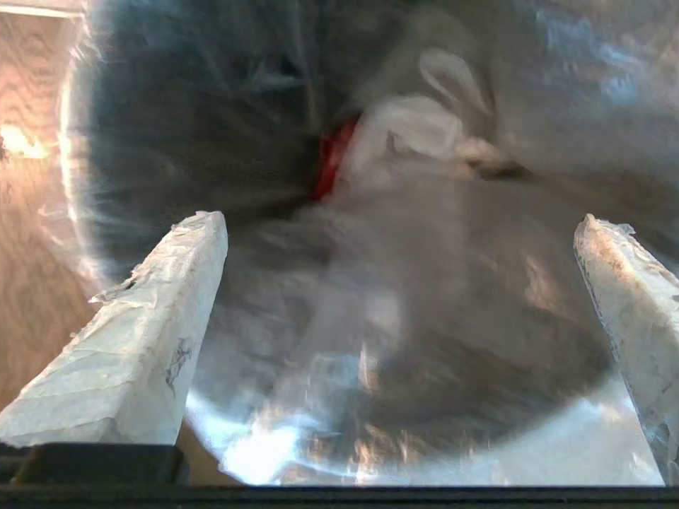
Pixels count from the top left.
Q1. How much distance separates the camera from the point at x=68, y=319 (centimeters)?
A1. 50.9 centimeters

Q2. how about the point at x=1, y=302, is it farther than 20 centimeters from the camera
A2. yes

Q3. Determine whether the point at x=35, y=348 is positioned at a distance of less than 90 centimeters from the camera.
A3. yes

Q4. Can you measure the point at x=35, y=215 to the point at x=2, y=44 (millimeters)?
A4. 161 millimeters

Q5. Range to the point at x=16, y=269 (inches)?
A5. 19.6 inches

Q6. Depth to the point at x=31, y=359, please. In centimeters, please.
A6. 52.7 centimeters

